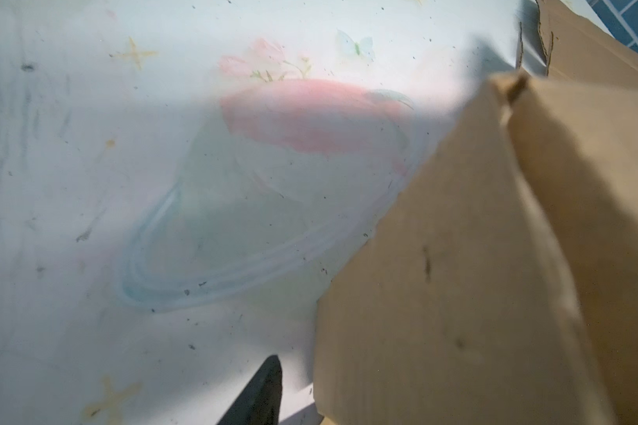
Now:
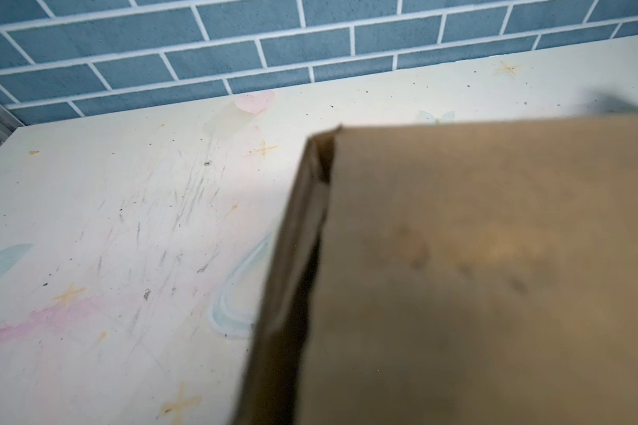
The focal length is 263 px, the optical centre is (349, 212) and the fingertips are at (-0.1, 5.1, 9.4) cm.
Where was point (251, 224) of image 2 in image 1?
[148, 167]
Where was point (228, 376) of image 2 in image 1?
[174, 352]
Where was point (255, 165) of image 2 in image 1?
[127, 79]
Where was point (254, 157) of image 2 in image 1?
[121, 65]
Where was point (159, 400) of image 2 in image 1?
[75, 405]
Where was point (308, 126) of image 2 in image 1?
[202, 26]
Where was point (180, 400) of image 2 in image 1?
[111, 395]
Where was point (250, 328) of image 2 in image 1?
[186, 296]
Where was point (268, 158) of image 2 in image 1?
[148, 69]
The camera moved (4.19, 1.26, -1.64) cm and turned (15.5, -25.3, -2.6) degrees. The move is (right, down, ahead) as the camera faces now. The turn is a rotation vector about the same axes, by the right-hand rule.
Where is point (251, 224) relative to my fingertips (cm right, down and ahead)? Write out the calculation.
Match in image 1: (148, 167)
Lens distortion: small
Corrected for the turn = (148, 167) rotated by (-15.5, 25.3, 2.6) degrees = (294, 236)
Parallax in x = 294 - 251 = 43 px
Pixels from centre = 294 - 349 = -55 px
Depth = (focal length · move right - pixels from centre · move ahead) / parallax = (263 · 4.19 - (-55) · (-1.64)) / 43 = (1101.97 - 90.2) / 43 = 1011.77 / 43 = 23.5 cm
Right of the camera = (x - centre x) · depth / focal length = (251 - 349) · 23.5 / 263 = -8.8 cm
Down from the camera = (y - centre y) · depth / focal length = (224 - 212) · 23.5 / 263 = 1.1 cm
From the fingertips = (right, down, depth) - fingertips = (-8.8, 1.1, 23.5) - (-0.1, 5.1, 9.4) = (-8.7, -4.0, 14.1) cm
Would the fingertips close on that exact spot? no
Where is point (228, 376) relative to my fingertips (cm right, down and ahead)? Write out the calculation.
Match in image 1: (174, 352)
Lens distortion: small
Corrected for the turn = (174, 352) rotated by (-15.5, 25.3, 2.6) degrees = (287, 416)
Parallax in x = 287 - 228 = 59 px
Pixels from centre = 287 - 349 = -62 px
Depth = (focal length · move right - pixels from centre · move ahead) / parallax = (263 · 4.19 - (-62) · (-1.64)) / 59 = (1101.97 - 101.68) / 59 = 1000.29 / 59 = 17.0 cm
Right of the camera ≈ -7.7 cm
Down from the camera ≈ 9.9 cm
From the fingertips = (right, down, depth) - fingertips = (-7.7, 9.9, 17.0) - (-0.1, 5.1, 9.4) = (-7.6, 4.8, 7.6) cm
Would the fingertips close on that exact spot? no
